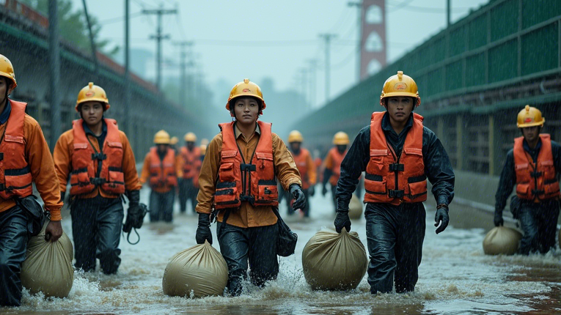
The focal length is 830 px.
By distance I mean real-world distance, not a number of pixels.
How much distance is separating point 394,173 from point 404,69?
3149cm

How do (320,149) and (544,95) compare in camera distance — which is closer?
(544,95)

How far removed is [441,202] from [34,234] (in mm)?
3488

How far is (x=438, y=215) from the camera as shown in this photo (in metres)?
7.07

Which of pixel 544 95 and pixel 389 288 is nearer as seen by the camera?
pixel 389 288

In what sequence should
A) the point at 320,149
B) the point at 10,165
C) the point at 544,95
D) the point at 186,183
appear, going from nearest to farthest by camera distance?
the point at 10,165, the point at 544,95, the point at 186,183, the point at 320,149

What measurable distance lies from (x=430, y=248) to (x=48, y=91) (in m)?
15.2

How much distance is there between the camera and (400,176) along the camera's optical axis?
284 inches

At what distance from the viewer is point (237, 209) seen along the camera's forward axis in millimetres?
7437

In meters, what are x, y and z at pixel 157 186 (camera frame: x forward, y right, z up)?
(17.36, -2.59, -0.61)

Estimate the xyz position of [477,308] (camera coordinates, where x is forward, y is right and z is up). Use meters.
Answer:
(6.83, 1.61, -1.24)

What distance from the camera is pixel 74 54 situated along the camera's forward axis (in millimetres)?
25125

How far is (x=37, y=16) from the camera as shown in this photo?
22.3 meters

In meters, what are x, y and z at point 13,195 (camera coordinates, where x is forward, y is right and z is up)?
(6.70, -2.18, -0.31)

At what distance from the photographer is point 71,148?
30.1 feet

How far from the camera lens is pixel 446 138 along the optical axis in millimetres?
27327

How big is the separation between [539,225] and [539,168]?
0.76 m

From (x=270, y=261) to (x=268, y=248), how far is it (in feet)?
0.40

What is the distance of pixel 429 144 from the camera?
7.34 meters

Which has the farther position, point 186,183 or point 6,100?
point 186,183

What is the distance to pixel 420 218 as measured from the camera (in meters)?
7.39

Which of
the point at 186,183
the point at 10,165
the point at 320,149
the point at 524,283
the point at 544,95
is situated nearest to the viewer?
the point at 10,165

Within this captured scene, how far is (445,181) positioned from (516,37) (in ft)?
46.3
